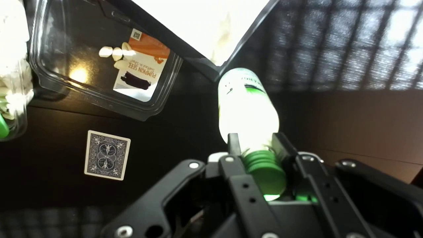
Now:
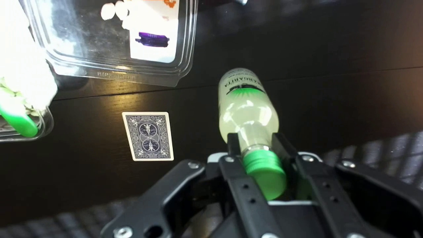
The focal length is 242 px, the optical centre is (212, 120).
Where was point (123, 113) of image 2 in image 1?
[89, 131]
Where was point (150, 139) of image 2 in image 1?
[107, 158]
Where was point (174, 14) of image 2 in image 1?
[160, 69]
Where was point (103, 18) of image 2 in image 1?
[100, 55]
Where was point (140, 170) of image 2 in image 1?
[87, 183]
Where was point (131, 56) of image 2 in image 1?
[113, 88]
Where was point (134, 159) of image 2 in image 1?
[85, 172]
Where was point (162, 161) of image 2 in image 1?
[112, 179]
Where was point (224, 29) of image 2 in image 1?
[195, 89]
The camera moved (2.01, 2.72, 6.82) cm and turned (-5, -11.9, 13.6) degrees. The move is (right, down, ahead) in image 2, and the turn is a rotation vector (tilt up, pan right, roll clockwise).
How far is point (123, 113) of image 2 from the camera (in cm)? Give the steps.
Same point in image 1: (89, 131)
Lens distortion: small
Corrected for the turn = (89, 131) rotated by (5, 11.9, -13.6) degrees = (150, 131)
Shift in x = 150 - 123 = 27 px
Pixels from centre = 150 - 212 = -62 px
Depth = (focal length × move right - pixels from centre × move ahead) / shift = (242 × 2.01 - (-62) × 6.82) / 27 = (486.42 - (-422.84)) / 27 = 909.26 / 27 = 33.7 cm
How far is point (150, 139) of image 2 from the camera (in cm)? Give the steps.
Same point in image 1: (107, 158)
Lens distortion: small
Corrected for the turn = (107, 158) rotated by (5, 11.9, -13.6) degrees = (171, 151)
Shift in x = 171 - 150 = 21 px
Pixels from centre = 171 - 212 = -41 px
Depth = (focal length × move right - pixels from centre × move ahead) / shift = (242 × 2.01 - (-41) × 6.82) / 21 = (486.42 - (-279.62)) / 21 = 766.04 / 21 = 36.5 cm
